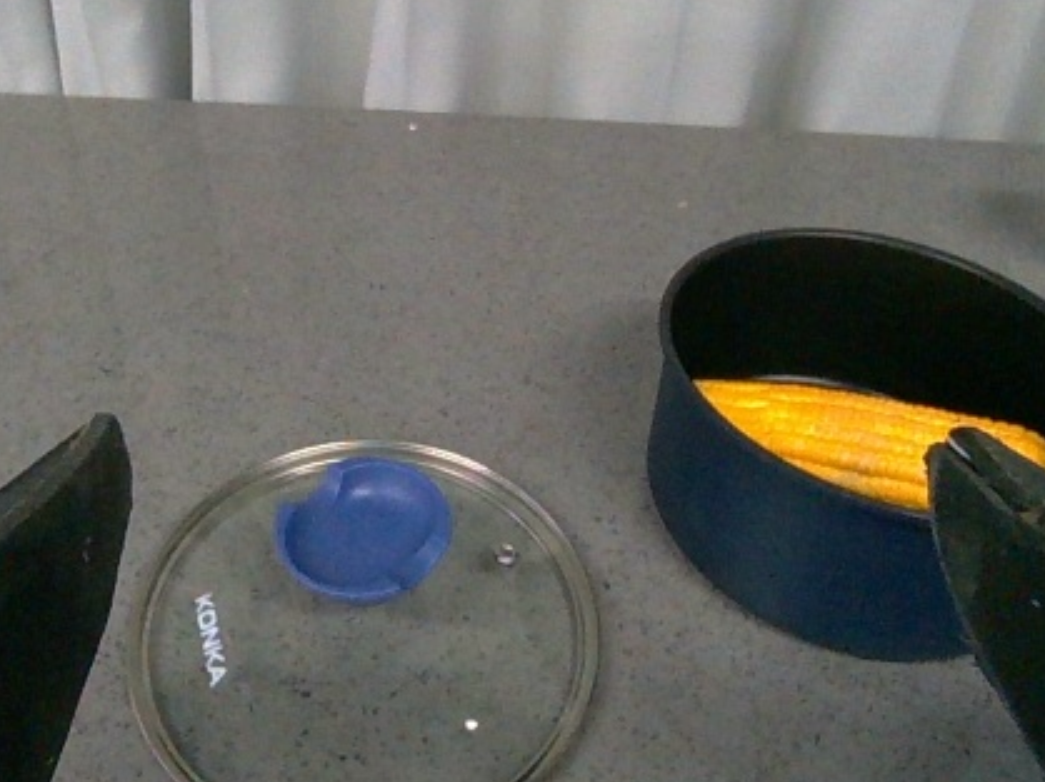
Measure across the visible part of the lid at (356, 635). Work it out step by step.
Physical size ≈ 16.4 cm
Endpoints: (133, 635), (598, 635)
Size in the image = 598 - 133 = 465 px
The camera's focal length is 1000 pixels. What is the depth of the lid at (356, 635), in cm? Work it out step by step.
Depth = focal length × physical size / size in the image = 1000 × 16.4 / 465 = 35.3 cm
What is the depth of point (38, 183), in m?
0.645
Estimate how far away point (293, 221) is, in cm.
60.8
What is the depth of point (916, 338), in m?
0.442
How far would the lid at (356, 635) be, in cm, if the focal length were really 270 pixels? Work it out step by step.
Depth = focal length × physical size / size in the image = 270 × 16.4 / 465 = 9.5 cm
